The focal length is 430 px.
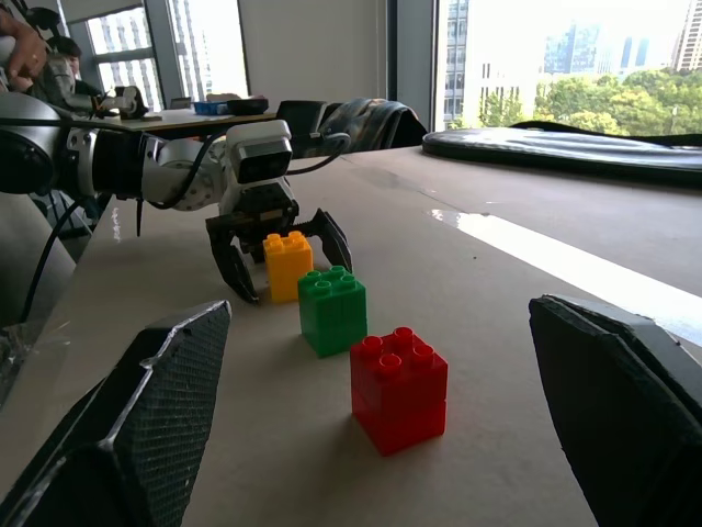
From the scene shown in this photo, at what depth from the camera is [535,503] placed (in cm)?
15.4

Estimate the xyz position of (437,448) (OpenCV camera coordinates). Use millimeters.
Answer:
(39, 77, 182)

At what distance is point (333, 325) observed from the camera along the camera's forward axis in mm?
243

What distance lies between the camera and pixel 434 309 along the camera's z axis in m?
0.29

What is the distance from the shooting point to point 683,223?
1.349 feet

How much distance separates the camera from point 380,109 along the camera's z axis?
115.9 cm

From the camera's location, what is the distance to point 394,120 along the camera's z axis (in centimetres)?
111.5

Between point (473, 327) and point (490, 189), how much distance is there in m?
0.35

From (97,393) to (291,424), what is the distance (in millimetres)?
145

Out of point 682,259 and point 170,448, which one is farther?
point 682,259

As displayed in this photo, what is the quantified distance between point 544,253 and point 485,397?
0.656 ft

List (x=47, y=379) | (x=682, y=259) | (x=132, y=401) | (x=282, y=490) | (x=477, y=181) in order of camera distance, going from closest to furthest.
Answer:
1. (x=132, y=401)
2. (x=282, y=490)
3. (x=47, y=379)
4. (x=682, y=259)
5. (x=477, y=181)

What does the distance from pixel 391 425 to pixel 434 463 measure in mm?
24

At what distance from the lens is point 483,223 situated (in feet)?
1.44

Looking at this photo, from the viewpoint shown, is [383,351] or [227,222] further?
[227,222]

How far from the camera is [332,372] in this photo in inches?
9.21

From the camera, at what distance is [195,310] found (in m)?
0.09

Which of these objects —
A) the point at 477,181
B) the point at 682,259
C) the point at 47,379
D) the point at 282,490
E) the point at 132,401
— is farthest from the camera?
the point at 477,181

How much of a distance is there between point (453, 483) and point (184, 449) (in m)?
0.12

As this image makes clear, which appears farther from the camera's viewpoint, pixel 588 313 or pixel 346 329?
pixel 346 329

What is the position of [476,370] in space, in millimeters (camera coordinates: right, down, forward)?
(70, 55, 227)

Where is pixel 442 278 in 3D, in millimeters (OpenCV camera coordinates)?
(75, 9, 328)

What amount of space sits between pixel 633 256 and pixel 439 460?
10.77 inches
